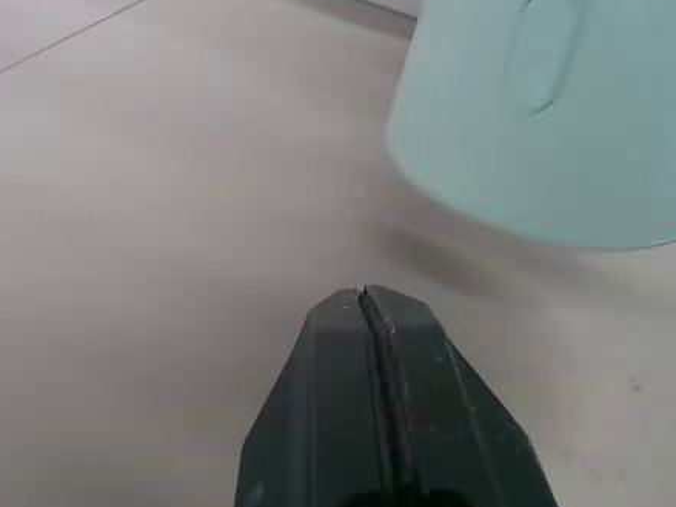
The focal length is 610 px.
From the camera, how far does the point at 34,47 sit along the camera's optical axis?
28.5 centimetres

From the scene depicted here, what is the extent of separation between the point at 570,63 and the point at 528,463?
83mm

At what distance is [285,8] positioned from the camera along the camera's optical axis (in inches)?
13.62

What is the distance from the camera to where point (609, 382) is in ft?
0.588

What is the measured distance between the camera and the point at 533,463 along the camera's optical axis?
6.2 cm

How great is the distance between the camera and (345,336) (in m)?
0.074

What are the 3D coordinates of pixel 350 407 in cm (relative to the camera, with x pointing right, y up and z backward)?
(0.1, -1.7, -6.4)

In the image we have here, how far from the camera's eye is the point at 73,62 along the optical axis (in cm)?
27.8

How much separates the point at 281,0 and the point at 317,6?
2.2cm

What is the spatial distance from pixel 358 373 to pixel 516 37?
82 mm

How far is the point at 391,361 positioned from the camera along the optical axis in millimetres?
69

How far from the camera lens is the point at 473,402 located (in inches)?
2.59

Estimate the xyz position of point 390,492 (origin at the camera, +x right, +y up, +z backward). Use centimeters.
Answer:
(0.5, -2.3, -5.8)

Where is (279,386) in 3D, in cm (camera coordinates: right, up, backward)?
(-0.7, -1.6, -7.3)

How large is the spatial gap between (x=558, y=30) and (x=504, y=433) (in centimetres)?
8.4

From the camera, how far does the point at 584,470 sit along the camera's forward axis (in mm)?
158
